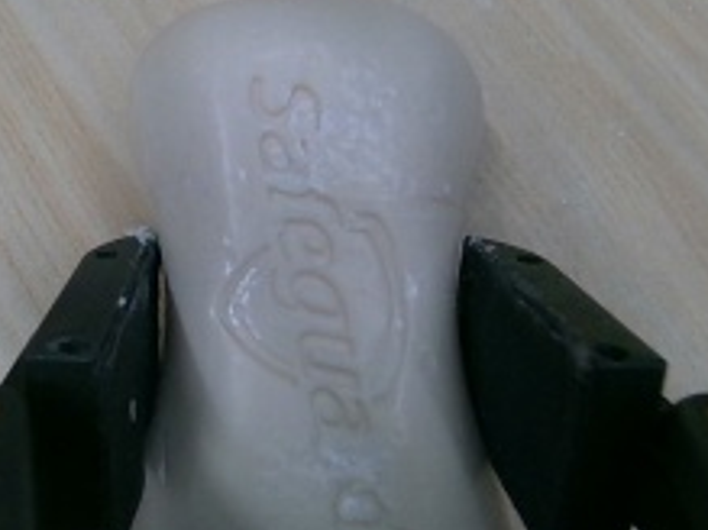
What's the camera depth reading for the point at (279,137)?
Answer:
approx. 7.8 cm
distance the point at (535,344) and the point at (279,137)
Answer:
approx. 3.5 cm
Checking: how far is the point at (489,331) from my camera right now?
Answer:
approx. 8.5 cm
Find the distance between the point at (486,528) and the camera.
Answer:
approx. 7.7 cm
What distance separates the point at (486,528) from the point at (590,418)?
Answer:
approx. 1.7 cm
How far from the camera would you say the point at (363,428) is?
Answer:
approx. 7.2 cm
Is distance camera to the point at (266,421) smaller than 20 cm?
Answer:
yes
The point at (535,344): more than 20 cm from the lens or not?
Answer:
no
